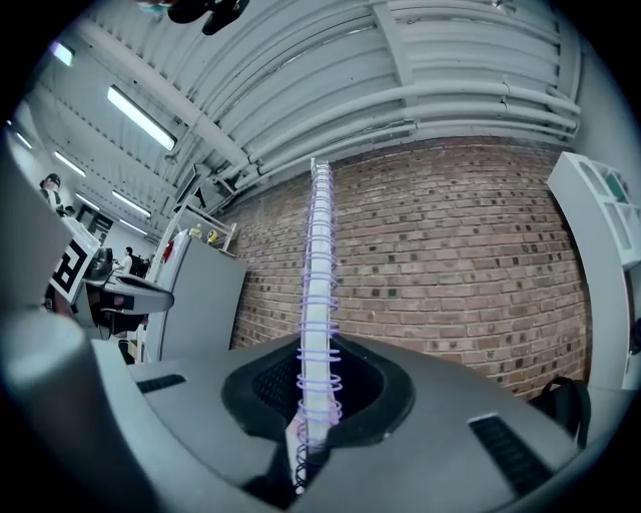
Prompt: When you look at this photo, can you tell me which of the two, point 394,322 or point 308,170, is positioned farther away from the camera that took it?
Response: Point 308,170, by depth.

Prompt: 200 cm: is point 268,297 farther than that from the camera?
Response: No

Prompt: Judging by depth only, is point 341,286 nearer to the viewer than point 372,163?
Response: Yes

Prompt: How far is point 372,163 from point 394,322?
Response: Close to 116.2 cm.

Prompt: I'd like the distance from the camera to point 391,325.
Response: Around 62.5 cm.

Prompt: How far from the camera would you say point 295,234 is?
Response: Around 115.2 cm.

Prompt: How far do you reckon point 308,170 is from point 295,234?
Response: Close to 82.1 cm.

